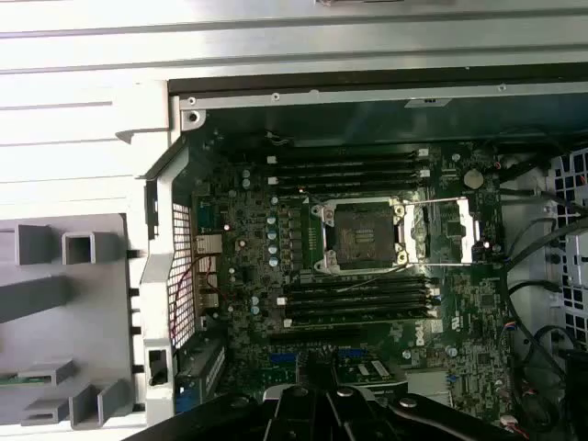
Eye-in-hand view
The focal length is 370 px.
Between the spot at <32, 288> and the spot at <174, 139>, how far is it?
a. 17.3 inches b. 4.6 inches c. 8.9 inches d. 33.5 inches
c
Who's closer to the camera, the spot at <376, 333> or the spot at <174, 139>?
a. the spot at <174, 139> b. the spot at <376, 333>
a
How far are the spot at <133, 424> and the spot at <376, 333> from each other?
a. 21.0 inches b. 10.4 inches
b
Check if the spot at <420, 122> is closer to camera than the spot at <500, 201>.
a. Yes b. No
a
